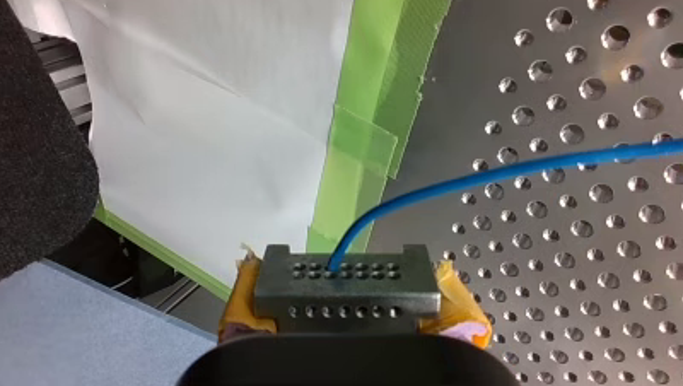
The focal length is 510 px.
- the perforated table at (622,270) depth estimate: 226 millimeters.
- camera-nearest of the spot at pixel (629,325) and the spot at pixel (147,198): The spot at pixel (629,325).
- estimated depth of the spot at pixel (577,214): 224 millimeters.
- which nearer the spot at pixel (374,93) vs the spot at pixel (53,67): The spot at pixel (374,93).
- 3D distance between the spot at pixel (147,198) and the perforated table at (622,270): 369 millimeters.
- the spot at pixel (175,344) vs the spot at pixel (507,294) nearer: The spot at pixel (507,294).
- spatial distance the spot at pixel (577,214) to the spot at pixel (629,325): 62 millimeters.
